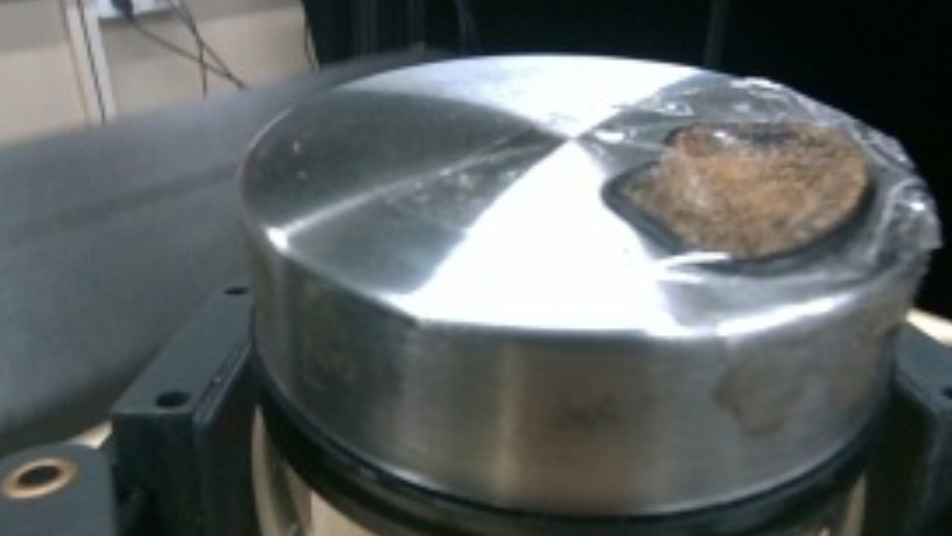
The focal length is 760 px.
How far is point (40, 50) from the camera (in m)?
1.502
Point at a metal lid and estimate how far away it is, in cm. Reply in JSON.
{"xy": [589, 250], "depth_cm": 6.2}
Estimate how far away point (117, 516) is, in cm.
6.2
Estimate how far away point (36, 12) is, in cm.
147.3
